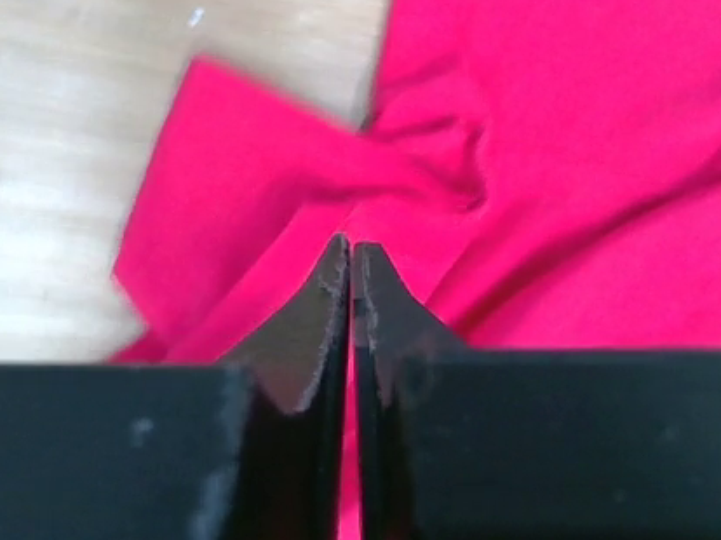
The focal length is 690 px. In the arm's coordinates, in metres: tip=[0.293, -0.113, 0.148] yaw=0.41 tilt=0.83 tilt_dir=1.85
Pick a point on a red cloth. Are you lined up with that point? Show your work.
Red cloth: at (626, 145)
Going straight down, the gripper lands at: (313, 205)
Error right in the picture: about 0.138 m
Error up in the picture: about 0.023 m
Picture right, in the arm's axes = (cos(yaw), sin(yaw)) = (cos(0.41), sin(0.41)) = (0.917, 0.399)
Picture up, in the arm's axes = (-sin(yaw), cos(yaw)) = (-0.399, 0.917)
Move = error right * picture right + error up * picture up = 0.138 * (0.917, 0.399) + 0.023 * (-0.399, 0.917) = (0.117, 0.076) m
New position = tip + move = (0.293, -0.113) + (0.117, 0.076) = (0.410, -0.037) m
Length of the move = sqrt(0.117^2 + 0.076^2) = 0.140 m
Lined up (within 0.02 m)? 0.140 >= 0.02, so no
